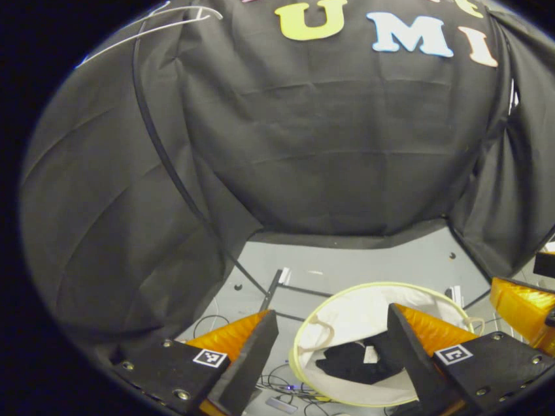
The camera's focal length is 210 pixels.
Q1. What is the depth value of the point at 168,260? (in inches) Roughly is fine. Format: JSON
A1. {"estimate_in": 35}

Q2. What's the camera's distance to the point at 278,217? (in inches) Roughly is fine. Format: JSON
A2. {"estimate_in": 46}

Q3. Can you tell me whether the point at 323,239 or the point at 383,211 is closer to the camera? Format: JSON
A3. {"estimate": "point at 383,211"}

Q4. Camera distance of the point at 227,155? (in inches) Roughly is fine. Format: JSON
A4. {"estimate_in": 38}

